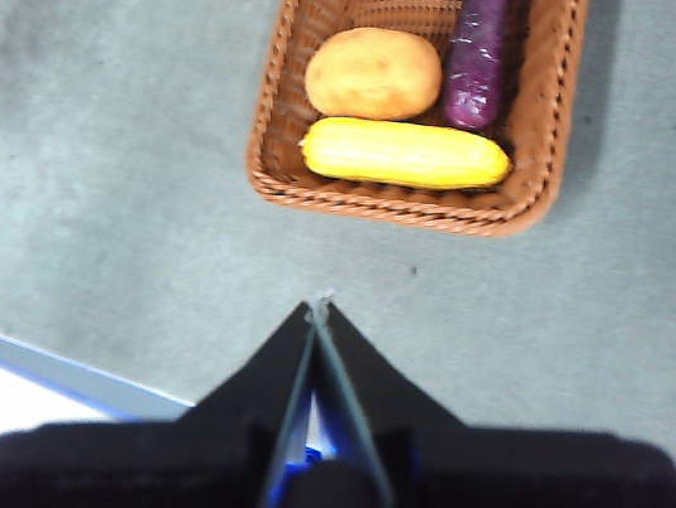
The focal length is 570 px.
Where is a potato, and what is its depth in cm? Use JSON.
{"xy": [371, 73], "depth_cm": 34.8}
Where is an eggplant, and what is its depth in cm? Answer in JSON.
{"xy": [485, 34], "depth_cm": 34.7}
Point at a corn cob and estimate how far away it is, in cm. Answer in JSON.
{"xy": [405, 155], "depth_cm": 34.9}
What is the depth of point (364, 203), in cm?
33.6
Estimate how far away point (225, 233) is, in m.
0.43
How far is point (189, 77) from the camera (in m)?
0.48
